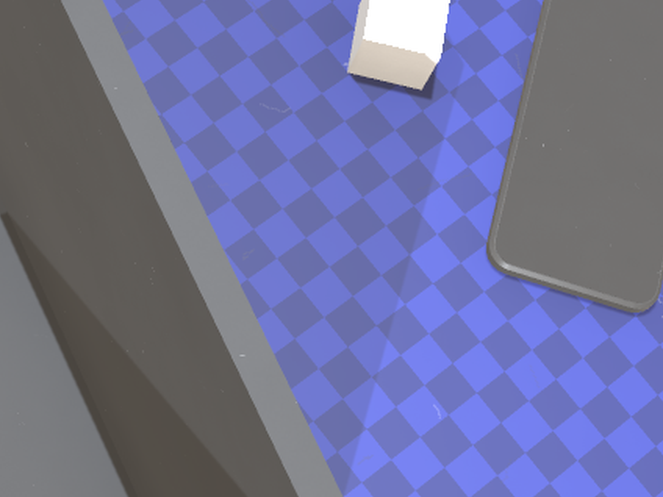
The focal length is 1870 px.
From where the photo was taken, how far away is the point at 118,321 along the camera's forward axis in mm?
609

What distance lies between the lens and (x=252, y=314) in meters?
0.498

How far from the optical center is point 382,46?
748 millimetres

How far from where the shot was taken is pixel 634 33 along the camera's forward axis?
798mm

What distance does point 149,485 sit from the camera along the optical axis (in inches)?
26.22

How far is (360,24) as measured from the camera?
0.766m

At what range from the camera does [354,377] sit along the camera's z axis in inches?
28.77

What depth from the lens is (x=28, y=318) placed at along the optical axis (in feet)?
2.330

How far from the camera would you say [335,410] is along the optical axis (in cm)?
72.5
